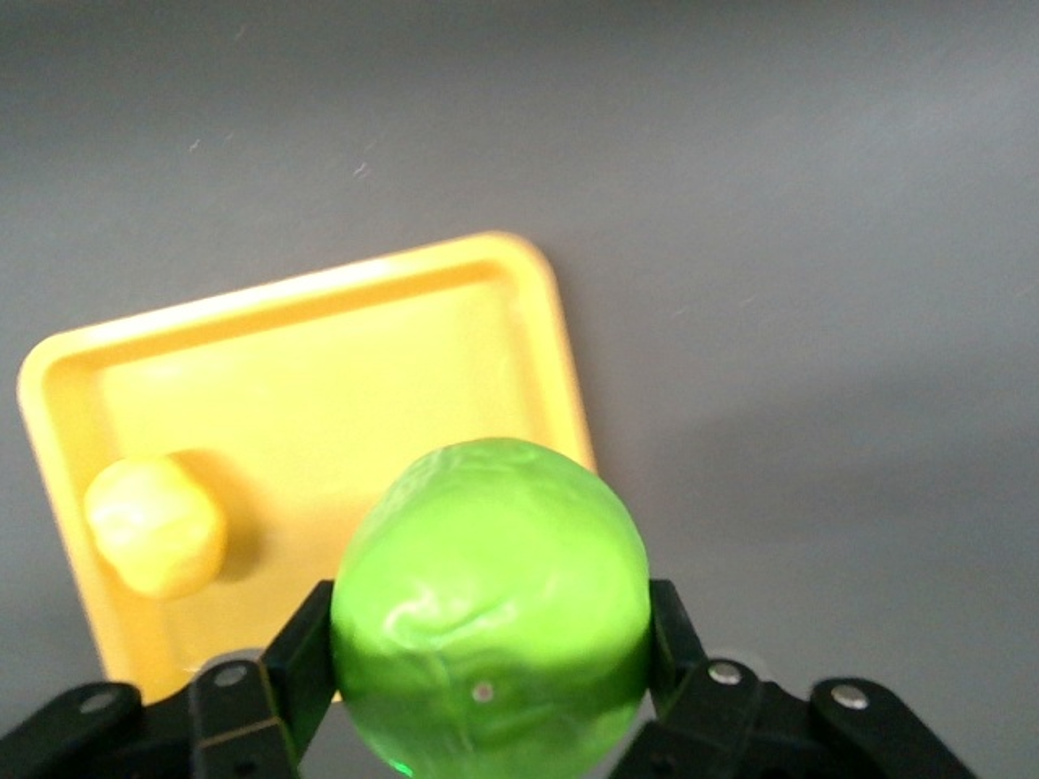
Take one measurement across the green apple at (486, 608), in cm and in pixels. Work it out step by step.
Physical span: about 7.0 cm
Edges: (331, 608), (648, 608)
Apparent span = 648 - 331 = 317 px
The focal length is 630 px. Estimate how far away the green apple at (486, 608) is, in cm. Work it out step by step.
Depth = focal length * physical span / apparent span = 630 * 7.0 / 317 = 13.9 cm
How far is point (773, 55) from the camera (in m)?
0.370
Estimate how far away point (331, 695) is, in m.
0.145
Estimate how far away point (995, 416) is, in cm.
39.1
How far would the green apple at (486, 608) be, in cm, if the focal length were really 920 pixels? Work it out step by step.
Depth = focal length * physical span / apparent span = 920 * 7.0 / 317 = 20.3 cm
